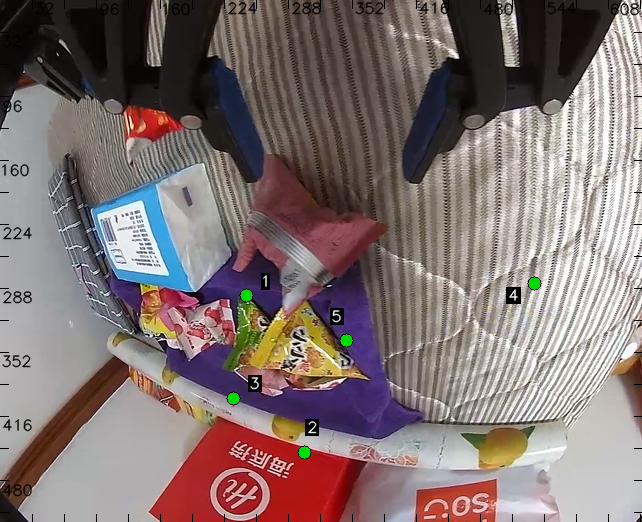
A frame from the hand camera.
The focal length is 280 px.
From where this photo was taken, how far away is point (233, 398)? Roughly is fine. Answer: 350 millimetres
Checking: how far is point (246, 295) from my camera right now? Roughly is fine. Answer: 258 millimetres
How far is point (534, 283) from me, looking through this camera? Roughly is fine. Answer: 153 millimetres
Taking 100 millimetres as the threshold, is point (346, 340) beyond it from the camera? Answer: yes
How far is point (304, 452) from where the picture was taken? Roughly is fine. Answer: 323 millimetres
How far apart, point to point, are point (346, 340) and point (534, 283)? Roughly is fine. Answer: 139 millimetres
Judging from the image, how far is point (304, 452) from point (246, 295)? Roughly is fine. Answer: 243 millimetres
